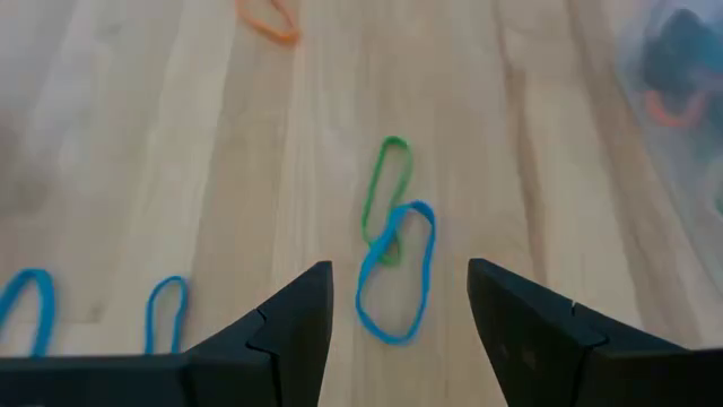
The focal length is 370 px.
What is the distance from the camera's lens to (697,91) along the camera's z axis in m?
0.189

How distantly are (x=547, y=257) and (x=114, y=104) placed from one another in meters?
0.295

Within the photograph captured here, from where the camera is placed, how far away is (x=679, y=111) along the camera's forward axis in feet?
0.642

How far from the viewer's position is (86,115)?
0.830ft

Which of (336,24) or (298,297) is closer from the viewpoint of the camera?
(298,297)

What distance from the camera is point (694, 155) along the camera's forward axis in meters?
0.188

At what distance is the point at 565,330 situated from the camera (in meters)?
0.063

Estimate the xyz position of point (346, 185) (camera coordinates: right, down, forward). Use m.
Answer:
(-0.011, -0.012, 0.215)

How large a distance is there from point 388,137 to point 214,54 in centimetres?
14.5

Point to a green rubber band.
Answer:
(388, 192)

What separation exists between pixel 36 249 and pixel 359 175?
0.199m

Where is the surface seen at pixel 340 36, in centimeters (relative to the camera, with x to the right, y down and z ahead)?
(-1.7, -12.1, 25.8)

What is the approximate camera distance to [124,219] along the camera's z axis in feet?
0.721

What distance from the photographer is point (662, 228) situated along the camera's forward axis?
18.9 centimetres

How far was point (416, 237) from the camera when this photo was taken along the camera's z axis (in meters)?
0.199

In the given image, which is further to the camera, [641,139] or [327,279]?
[641,139]

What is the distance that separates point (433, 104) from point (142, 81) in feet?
0.674

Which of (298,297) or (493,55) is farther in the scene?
(493,55)
